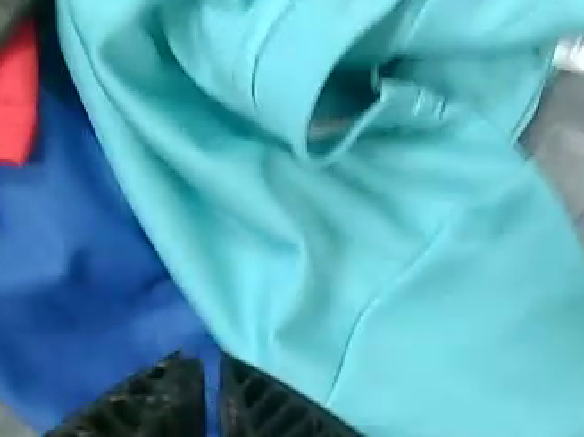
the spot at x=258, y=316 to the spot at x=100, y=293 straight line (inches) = 2.0
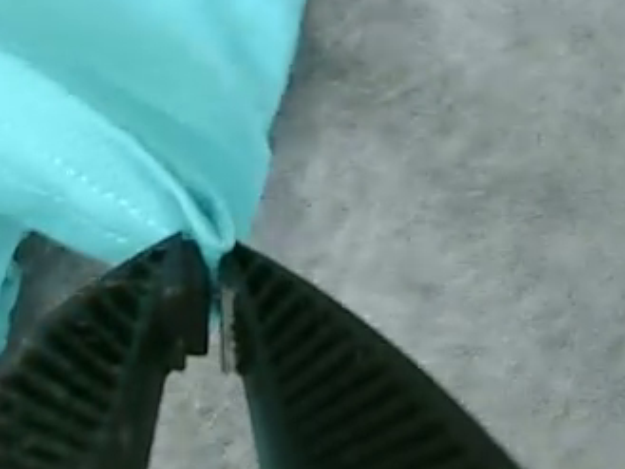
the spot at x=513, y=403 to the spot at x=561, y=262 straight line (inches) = 1.7
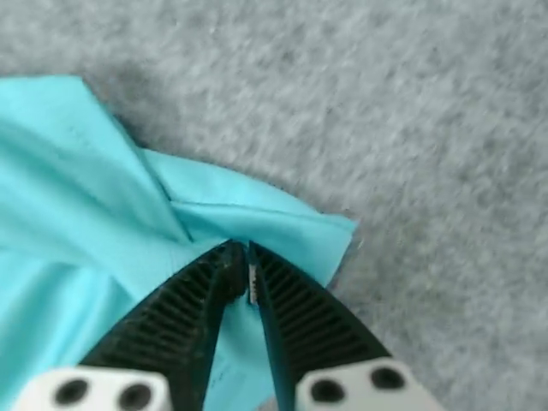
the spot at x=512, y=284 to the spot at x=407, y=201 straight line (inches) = 1.9
